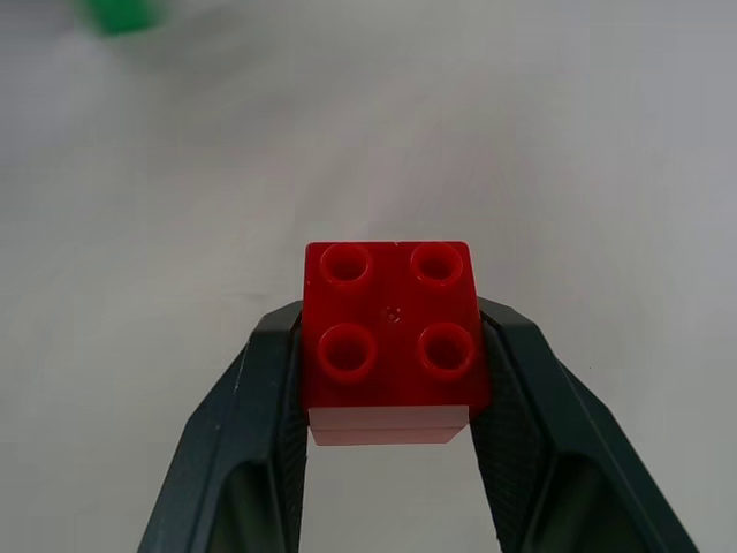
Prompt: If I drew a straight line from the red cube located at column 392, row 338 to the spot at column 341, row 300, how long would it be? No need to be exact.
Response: 1 centimeter

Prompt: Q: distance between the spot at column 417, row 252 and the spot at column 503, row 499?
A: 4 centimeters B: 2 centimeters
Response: A

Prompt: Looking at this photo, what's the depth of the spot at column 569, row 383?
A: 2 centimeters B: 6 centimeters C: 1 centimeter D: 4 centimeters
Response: B

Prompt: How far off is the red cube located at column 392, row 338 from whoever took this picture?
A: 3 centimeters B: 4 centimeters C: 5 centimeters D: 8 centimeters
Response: D

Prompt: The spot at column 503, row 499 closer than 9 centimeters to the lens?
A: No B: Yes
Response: B

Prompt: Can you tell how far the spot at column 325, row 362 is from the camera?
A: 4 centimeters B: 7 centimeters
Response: B

